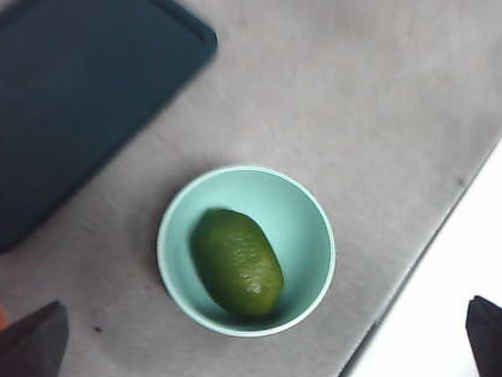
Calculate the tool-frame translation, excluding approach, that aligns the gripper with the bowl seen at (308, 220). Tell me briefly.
You'd move 28 millimetres to the right and 93 millimetres down.

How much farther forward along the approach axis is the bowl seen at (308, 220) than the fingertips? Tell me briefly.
258 millimetres from the fingertips.

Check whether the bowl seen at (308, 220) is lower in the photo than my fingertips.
No.

